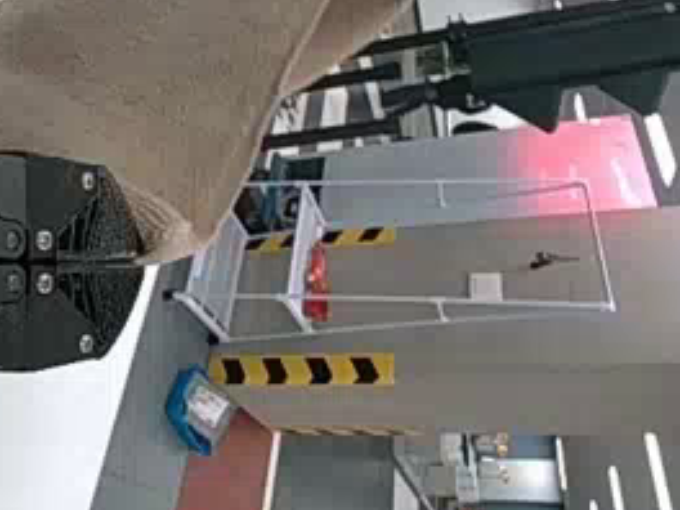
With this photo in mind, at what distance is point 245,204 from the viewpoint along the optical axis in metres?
2.787

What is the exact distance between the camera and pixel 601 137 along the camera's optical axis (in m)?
2.561

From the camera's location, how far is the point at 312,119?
402.4 cm

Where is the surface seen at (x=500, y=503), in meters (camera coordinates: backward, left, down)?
(-13.181, -3.790, 5.873)

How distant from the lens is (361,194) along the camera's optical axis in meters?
2.640

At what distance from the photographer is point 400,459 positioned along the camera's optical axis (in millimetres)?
6595

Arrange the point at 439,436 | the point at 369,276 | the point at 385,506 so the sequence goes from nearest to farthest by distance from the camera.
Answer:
the point at 369,276
the point at 385,506
the point at 439,436

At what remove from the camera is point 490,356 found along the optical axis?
206.9 cm

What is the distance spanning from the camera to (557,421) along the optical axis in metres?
2.433

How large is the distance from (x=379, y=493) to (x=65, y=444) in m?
5.413

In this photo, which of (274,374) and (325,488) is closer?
(274,374)

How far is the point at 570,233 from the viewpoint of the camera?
7.439 feet

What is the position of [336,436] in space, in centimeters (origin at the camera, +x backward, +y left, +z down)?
(-419.2, 3.3, 136.5)

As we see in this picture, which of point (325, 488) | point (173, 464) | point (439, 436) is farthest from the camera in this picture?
point (439, 436)

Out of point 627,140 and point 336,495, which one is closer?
point 627,140

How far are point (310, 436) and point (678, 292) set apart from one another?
2382 millimetres

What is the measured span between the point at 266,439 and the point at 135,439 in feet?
3.732

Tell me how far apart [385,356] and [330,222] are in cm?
73.4

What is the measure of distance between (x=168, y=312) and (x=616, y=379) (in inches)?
65.87

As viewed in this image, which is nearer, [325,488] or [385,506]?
[325,488]

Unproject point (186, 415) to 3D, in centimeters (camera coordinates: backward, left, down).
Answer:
(-205.5, 56.9, 59.7)

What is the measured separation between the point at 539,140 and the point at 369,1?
8.231ft

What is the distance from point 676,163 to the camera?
468.4 centimetres
